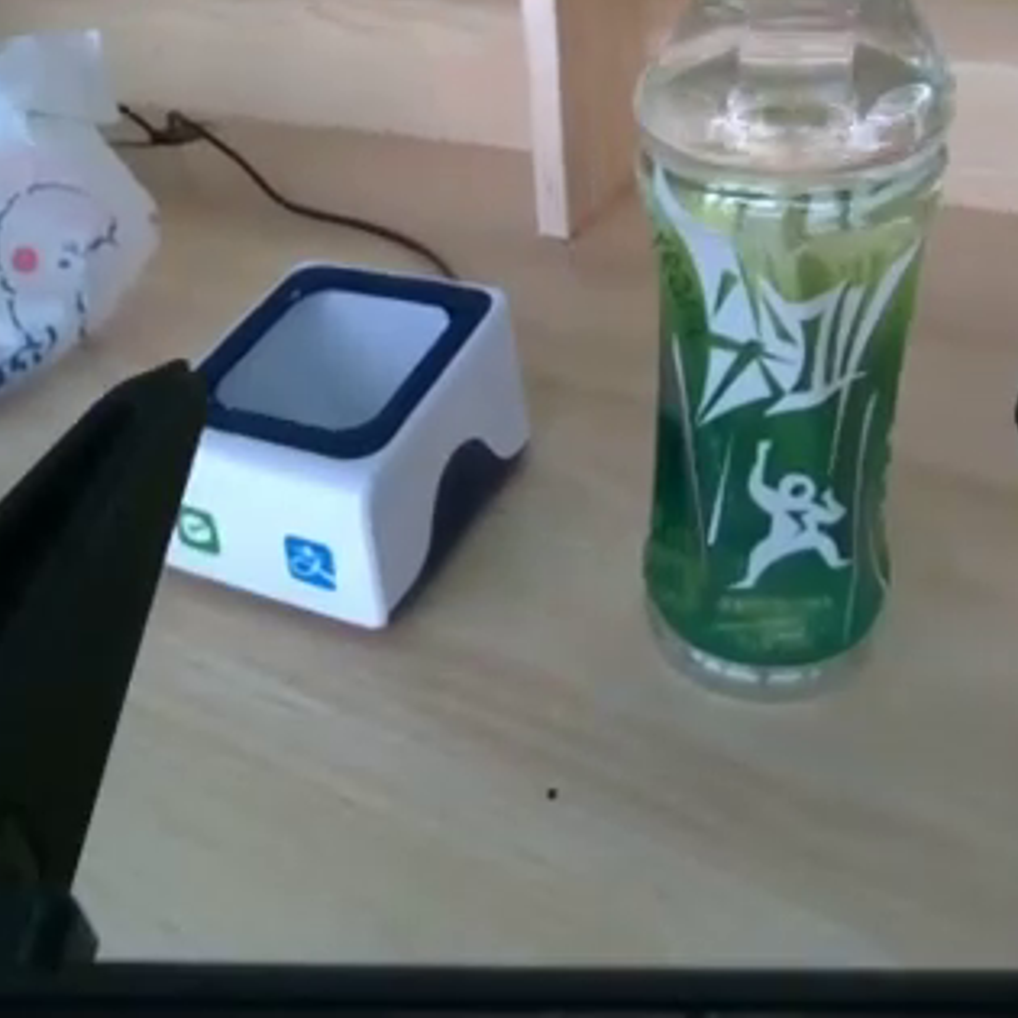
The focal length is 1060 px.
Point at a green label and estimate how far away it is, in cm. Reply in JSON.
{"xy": [783, 263], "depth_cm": 22.1}
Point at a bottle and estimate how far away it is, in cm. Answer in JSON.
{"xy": [796, 82], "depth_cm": 21.2}
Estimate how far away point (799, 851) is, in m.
0.24
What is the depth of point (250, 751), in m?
0.28
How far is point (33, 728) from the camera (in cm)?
8.3
